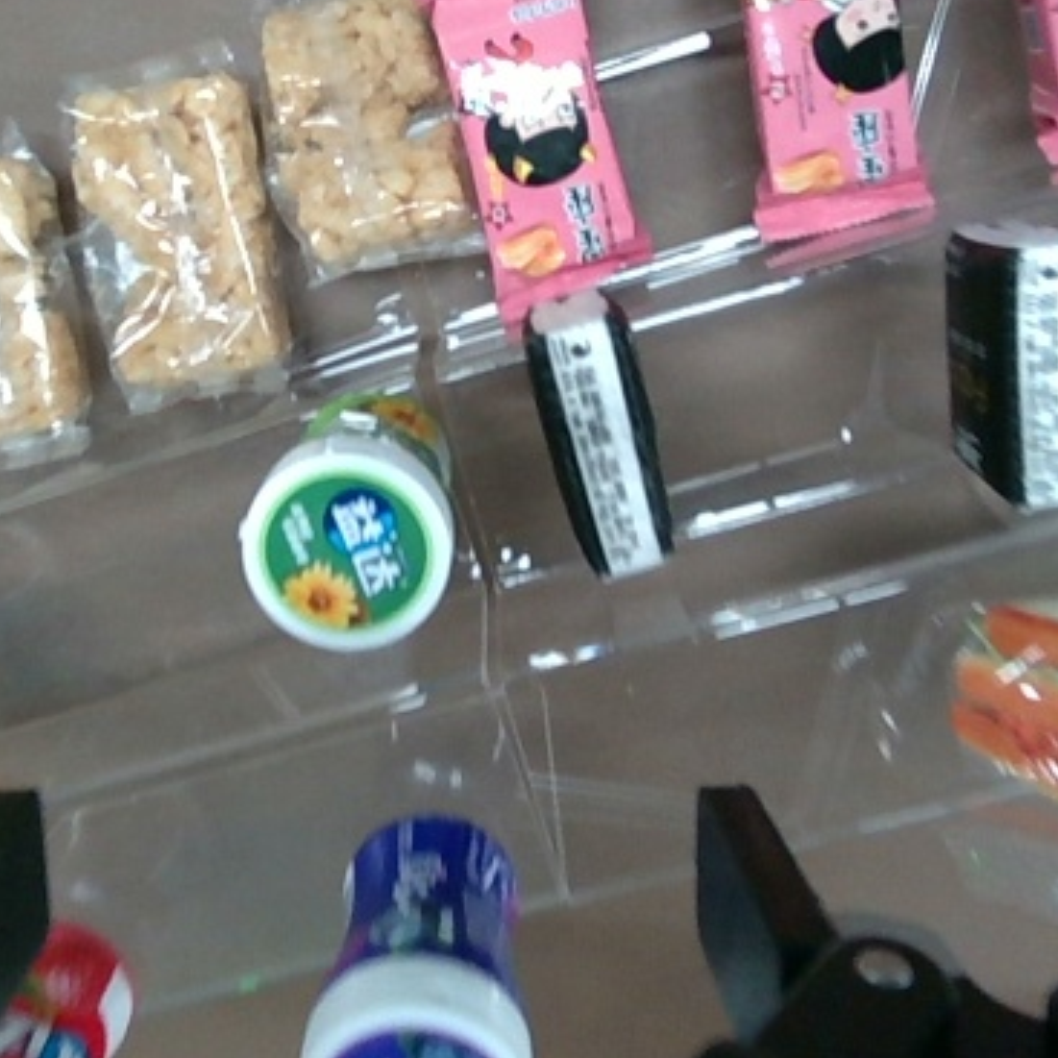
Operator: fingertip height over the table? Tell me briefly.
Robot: The drop is 0.304 metres.
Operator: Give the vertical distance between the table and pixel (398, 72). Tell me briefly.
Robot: Its height is 0.035 metres.
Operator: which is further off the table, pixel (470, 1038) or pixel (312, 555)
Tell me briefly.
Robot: Pixel (470, 1038) is higher.
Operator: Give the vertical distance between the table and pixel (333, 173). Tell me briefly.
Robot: Its height is 0.048 metres.
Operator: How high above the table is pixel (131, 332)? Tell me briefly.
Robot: Its height is 0.044 metres.
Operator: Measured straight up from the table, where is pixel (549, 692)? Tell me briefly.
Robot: Its height is 0.000 metres.
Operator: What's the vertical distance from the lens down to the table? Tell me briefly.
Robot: The camera is at 0.444 metres.
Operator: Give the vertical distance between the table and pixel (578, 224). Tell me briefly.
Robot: It's 0.065 metres up.
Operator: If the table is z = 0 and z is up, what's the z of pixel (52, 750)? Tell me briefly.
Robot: Its height is 0.000 metres.
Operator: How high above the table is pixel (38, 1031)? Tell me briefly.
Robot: It's 0.189 metres up.
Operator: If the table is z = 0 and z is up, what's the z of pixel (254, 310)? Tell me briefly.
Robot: Its height is 0.051 metres.
